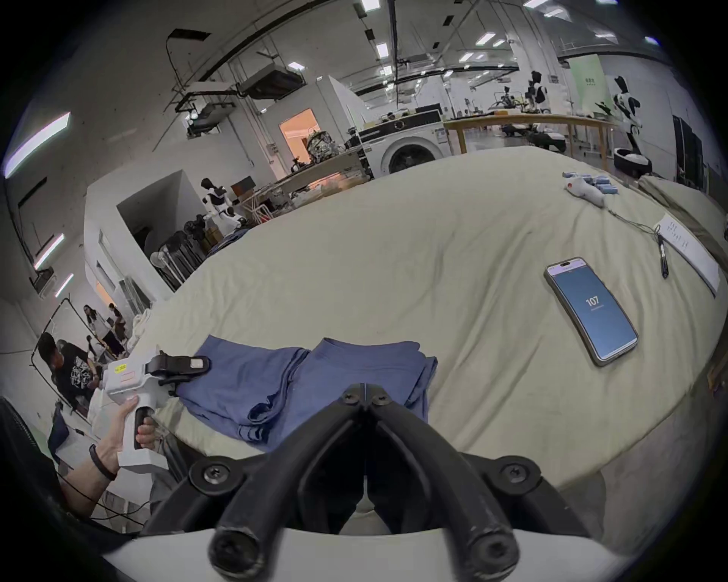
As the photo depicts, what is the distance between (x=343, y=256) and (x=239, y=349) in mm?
278

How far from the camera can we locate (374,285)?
0.343 metres

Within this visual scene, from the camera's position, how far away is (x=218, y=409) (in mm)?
219

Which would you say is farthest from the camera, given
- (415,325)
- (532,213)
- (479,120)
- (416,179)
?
(479,120)

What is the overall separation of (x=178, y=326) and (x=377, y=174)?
4.918ft

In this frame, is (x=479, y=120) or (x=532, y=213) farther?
(x=479, y=120)

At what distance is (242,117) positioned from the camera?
13.467 feet

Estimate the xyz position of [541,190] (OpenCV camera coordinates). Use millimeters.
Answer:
(435, -248, 370)

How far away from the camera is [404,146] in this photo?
1260 mm

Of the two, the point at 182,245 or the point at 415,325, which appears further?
the point at 182,245

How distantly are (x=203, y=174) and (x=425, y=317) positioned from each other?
6082 mm

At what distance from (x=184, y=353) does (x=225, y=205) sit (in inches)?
156.69

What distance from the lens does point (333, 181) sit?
2.033 m

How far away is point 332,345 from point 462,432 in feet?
0.597

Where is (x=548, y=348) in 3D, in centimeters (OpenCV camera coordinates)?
(18.9, 5.9, 16.3)

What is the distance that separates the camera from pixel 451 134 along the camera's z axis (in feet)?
3.845

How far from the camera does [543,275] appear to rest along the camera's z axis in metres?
0.222

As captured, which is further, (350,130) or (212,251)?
(350,130)

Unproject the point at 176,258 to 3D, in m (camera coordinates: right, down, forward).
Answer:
(-3.996, -0.706, 3.435)

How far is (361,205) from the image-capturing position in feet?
2.276

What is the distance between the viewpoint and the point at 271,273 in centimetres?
54.0

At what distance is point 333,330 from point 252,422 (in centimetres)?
16.5

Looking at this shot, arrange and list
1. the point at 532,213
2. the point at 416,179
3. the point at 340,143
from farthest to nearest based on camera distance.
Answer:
the point at 340,143 → the point at 416,179 → the point at 532,213
